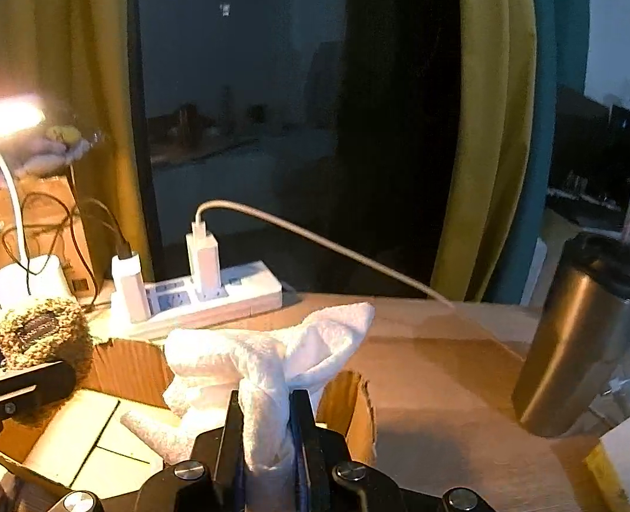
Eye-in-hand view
I'm trying to figure out if the crumpled white cloth at pixel (x=266, y=361) or the box at pixel (x=349, y=409) is closer to the camera. Which? Return JSON. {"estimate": "crumpled white cloth"}
Give me the depth of the power strip at pixel (x=207, y=297). Report lengths in cm. Return JSON. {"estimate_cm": 37.8}
Pixel (x=162, y=250) or pixel (x=320, y=360), which one's closer? Return JSON. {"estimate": "pixel (x=320, y=360)"}
So is pixel (x=274, y=355) further from the camera than 20 cm, would you say? Return JSON. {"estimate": false}
In this image, is pixel (x=378, y=327) over 79 cm away from the camera? Return JSON. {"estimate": false}
Estimate the real-world distance between the box at pixel (x=349, y=409) and the crumpled white cloth at pixel (x=266, y=361). Report lengths in cm. Return JSON. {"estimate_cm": 15.7}
